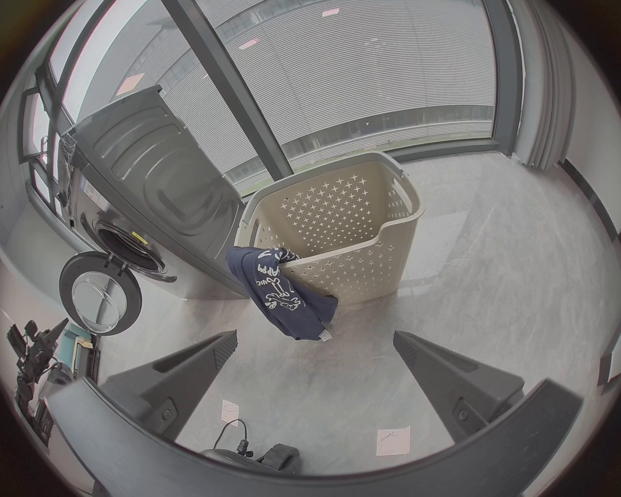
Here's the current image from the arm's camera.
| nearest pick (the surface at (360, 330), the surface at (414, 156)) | The surface at (360, 330) |
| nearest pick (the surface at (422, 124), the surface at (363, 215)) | The surface at (363, 215) |
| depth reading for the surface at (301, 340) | 51.4cm |
